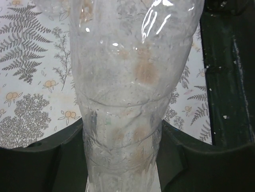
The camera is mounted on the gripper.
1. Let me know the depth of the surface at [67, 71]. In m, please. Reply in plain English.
The z-distance from the camera to the surface at [67, 71] is 0.260 meters.
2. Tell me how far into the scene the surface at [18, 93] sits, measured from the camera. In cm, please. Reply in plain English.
The distance from the camera to the surface at [18, 93] is 24.3 centimeters.
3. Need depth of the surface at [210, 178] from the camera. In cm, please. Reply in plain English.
From the lens, the surface at [210, 178] is about 5.2 centimeters away.
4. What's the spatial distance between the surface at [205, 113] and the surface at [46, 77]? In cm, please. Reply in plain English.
A string stretched from the surface at [205, 113] to the surface at [46, 77] would measure 27.1 centimeters.
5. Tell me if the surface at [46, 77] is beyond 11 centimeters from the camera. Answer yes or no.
Yes
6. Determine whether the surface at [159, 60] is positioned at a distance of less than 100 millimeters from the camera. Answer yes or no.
Yes
